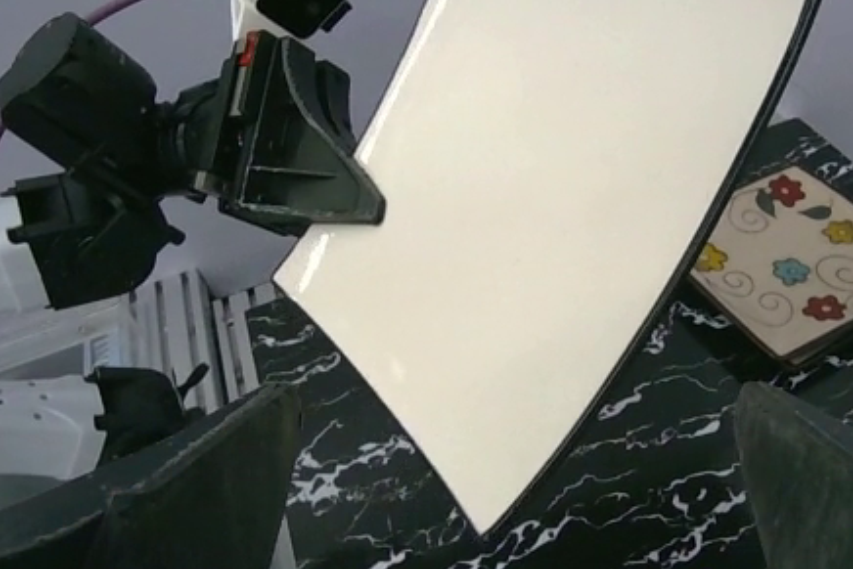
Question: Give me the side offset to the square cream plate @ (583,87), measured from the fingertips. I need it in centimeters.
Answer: Right: 2.6 cm.

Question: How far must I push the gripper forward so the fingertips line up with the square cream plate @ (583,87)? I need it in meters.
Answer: About 0.177 m.

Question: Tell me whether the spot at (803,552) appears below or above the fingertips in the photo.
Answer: Below.

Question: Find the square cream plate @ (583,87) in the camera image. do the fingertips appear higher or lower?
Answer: Lower.

